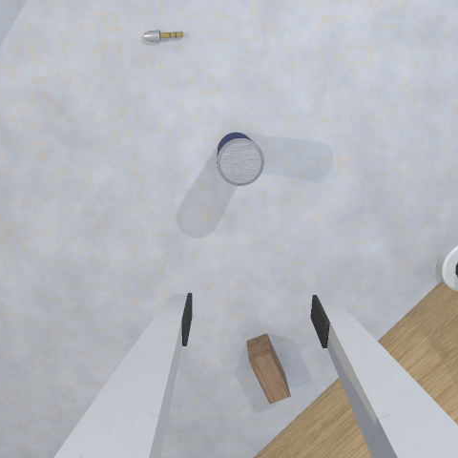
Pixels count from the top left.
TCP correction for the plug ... 9.8 centimetres to the left, then 16.6 centimetres up
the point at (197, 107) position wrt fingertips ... 5.2 centimetres to the left, then 7.9 centimetres up, then 41.4 centimetres forward
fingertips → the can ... 28.2 centimetres
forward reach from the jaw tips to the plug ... 40.2 centimetres
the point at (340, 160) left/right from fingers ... 15.5 centimetres to the right
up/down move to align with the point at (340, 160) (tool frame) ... 0.4 centimetres up
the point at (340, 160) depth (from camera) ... 54.0 centimetres
